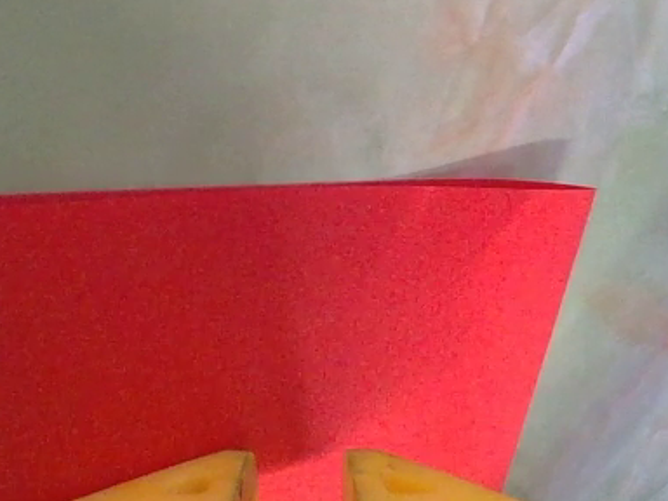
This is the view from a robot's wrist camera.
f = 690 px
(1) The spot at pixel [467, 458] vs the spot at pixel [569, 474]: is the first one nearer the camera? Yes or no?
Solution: yes
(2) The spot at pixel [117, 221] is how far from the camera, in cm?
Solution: 6.7
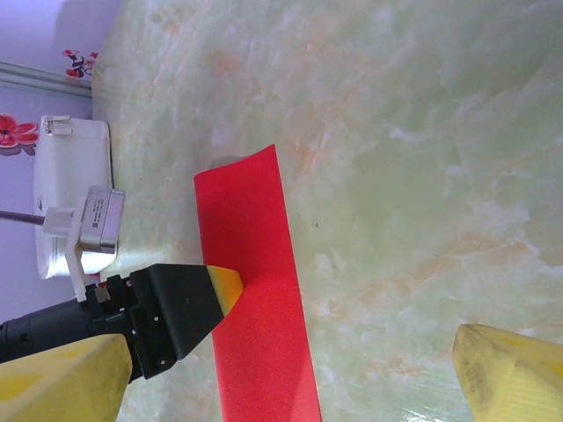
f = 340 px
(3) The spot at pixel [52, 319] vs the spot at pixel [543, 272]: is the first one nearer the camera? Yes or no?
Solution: no
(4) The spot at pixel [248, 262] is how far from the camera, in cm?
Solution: 27.0
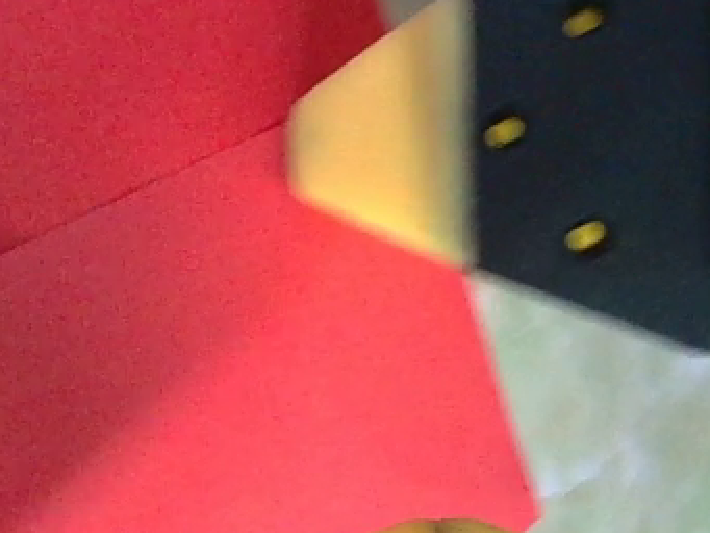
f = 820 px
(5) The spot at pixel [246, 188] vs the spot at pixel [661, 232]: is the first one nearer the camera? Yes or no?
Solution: no
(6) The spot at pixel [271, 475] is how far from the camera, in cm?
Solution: 13.7
